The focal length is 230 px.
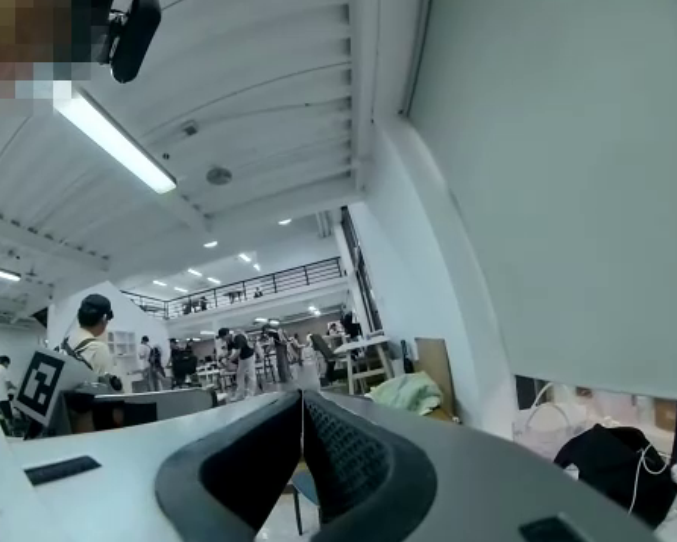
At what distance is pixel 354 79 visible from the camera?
1.378 meters

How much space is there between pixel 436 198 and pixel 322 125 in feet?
3.739

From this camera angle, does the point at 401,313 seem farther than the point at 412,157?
Yes

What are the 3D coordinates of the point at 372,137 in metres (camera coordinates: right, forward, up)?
(0.297, 1.759, 1.085)

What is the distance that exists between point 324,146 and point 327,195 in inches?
22.52

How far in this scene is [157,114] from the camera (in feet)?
3.668

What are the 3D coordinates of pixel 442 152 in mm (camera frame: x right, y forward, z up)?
(618, 1246, 690)

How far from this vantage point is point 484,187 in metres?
1.003

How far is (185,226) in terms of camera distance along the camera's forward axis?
2.415 m

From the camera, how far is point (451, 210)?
50.59 inches

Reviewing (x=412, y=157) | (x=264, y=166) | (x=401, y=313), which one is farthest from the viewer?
(x=401, y=313)

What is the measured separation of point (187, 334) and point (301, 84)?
14.845 feet

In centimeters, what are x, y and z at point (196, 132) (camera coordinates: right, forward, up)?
(-103.2, 140.4, 107.2)

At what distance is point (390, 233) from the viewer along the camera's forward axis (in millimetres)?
2044

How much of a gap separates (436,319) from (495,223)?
28.92 inches

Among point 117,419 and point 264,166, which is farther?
point 264,166

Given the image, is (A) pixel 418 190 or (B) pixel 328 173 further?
(B) pixel 328 173

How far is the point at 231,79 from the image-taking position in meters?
1.147

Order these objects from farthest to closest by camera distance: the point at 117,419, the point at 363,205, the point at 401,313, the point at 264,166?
the point at 363,205 → the point at 401,313 → the point at 264,166 → the point at 117,419

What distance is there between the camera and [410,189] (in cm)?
140.2

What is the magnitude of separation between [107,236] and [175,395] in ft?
10.578

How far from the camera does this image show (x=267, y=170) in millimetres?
2071

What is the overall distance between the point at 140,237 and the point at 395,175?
296.1 centimetres
